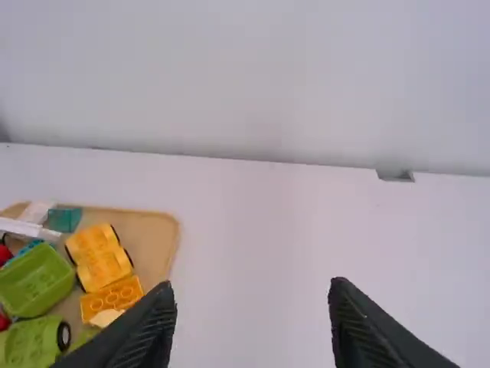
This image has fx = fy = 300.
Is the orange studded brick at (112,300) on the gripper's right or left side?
left
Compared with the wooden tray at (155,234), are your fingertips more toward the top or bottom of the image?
bottom
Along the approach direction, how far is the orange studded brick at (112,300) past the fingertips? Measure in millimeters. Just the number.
175
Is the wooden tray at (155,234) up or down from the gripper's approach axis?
down
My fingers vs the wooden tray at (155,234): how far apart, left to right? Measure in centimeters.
left by 13.9
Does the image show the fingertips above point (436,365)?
yes
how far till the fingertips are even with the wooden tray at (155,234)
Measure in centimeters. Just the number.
28.3
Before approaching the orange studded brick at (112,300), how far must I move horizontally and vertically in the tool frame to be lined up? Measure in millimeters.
left by 158 / down by 189
